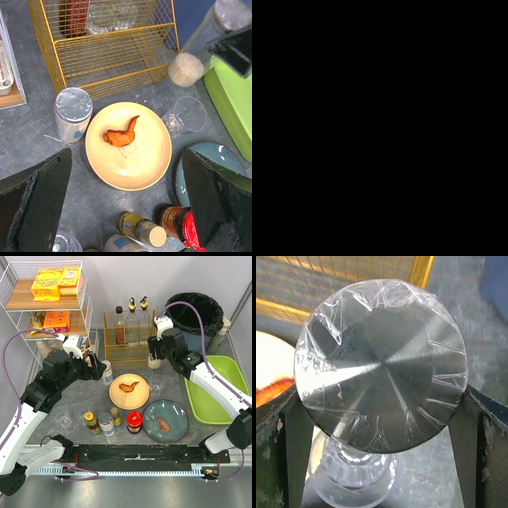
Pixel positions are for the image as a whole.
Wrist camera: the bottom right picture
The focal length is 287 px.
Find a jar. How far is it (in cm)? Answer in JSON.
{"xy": [381, 363], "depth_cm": 10.8}
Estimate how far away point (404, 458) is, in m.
0.342
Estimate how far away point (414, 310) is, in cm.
11.2
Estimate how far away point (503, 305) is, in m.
0.323
